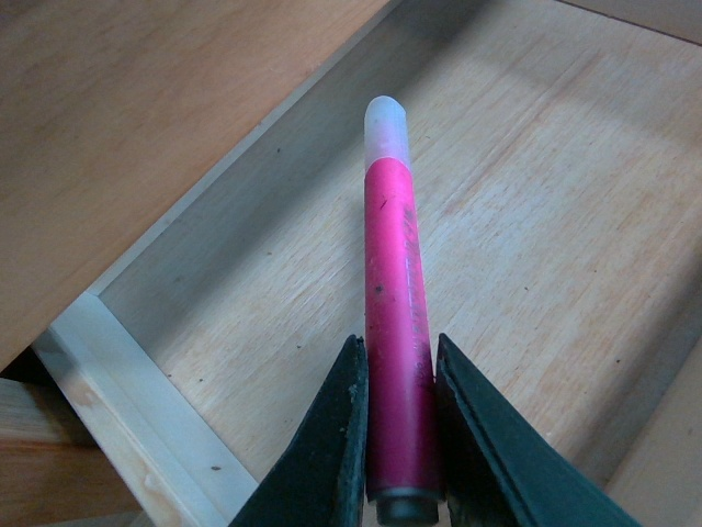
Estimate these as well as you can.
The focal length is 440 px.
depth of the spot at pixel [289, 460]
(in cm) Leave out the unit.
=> 6.4
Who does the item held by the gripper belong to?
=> The photo can't tell me who owns it.
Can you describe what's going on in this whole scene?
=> Two dark gripper fingers hold a bright pink marker with a translucent whitish tip and some dark smudges on its body. Below it is what looks like an open wooden drawer with a pale, grainy floor dotted with a few dark specks. A darker wooden panel slants across the upper left.
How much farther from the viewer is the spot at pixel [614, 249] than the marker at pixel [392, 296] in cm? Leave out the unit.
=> 10.1
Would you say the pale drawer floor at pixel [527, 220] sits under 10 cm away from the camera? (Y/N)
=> N.
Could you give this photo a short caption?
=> Gripper holding a pink marker over a wooden drawer
